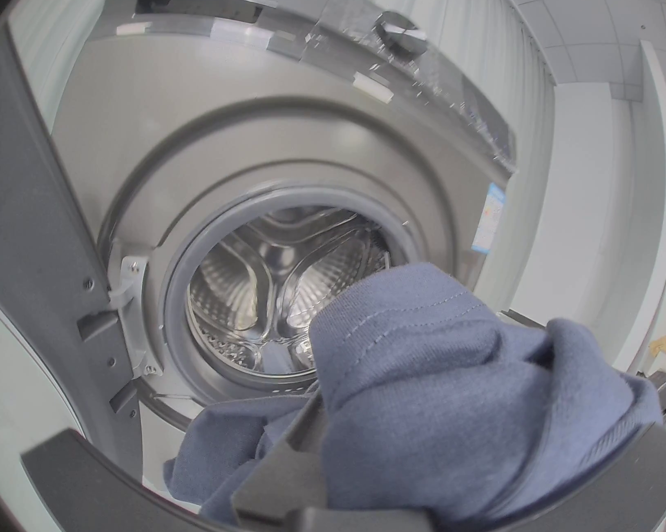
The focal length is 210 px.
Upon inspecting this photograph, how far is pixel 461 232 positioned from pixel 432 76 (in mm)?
213

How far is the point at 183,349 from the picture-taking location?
0.19 metres

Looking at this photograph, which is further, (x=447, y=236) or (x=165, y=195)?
(x=447, y=236)

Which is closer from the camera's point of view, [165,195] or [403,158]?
[165,195]

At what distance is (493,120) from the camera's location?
0.23m

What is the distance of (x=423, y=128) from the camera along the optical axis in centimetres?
19.5

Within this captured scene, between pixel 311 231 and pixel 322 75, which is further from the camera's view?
pixel 311 231

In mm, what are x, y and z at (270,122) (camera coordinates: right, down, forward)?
(-55, -120, 155)

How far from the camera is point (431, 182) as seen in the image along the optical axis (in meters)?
0.23

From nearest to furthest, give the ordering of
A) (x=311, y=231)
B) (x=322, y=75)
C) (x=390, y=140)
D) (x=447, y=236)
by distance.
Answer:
1. (x=322, y=75)
2. (x=390, y=140)
3. (x=447, y=236)
4. (x=311, y=231)

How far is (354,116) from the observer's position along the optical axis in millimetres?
171

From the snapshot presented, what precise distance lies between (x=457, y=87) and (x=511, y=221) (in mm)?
1711

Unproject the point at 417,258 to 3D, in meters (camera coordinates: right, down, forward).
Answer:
(0.110, -0.010, 0.264)

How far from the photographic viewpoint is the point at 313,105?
0.16 metres

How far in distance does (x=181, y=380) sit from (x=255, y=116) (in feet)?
0.92

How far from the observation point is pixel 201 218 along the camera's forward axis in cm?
16.2

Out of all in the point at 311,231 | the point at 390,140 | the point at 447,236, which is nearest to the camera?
the point at 390,140

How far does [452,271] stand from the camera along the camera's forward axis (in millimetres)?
301

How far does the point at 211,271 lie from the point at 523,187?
2093mm

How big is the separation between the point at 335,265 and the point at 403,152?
382 millimetres

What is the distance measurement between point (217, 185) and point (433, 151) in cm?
22.9

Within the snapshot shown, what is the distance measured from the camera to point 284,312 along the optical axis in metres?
0.54

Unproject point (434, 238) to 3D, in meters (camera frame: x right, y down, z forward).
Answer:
(0.138, -0.038, 0.267)
